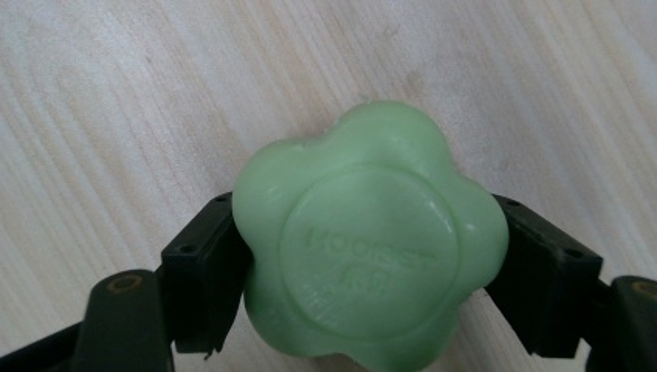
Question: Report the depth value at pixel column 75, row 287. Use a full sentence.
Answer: The range from the camera to pixel column 75, row 287 is 106 mm.

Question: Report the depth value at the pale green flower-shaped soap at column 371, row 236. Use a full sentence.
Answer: The range from the camera to the pale green flower-shaped soap at column 371, row 236 is 66 mm.

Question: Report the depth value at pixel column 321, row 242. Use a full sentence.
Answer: The range from the camera to pixel column 321, row 242 is 67 mm.

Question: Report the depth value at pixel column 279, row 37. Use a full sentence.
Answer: The range from the camera to pixel column 279, row 37 is 100 mm.

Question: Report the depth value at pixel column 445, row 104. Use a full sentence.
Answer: The range from the camera to pixel column 445, row 104 is 103 mm.

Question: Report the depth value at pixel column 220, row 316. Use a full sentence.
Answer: The range from the camera to pixel column 220, row 316 is 71 mm.

